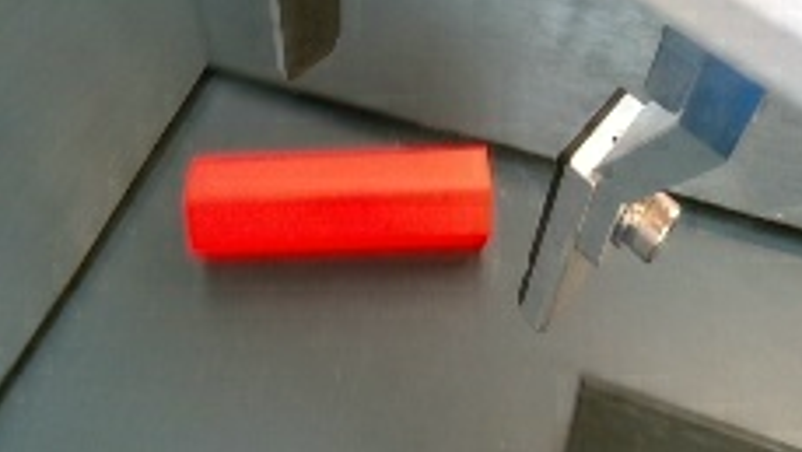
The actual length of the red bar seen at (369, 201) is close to 148 mm.
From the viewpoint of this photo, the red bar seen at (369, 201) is 267 mm away.
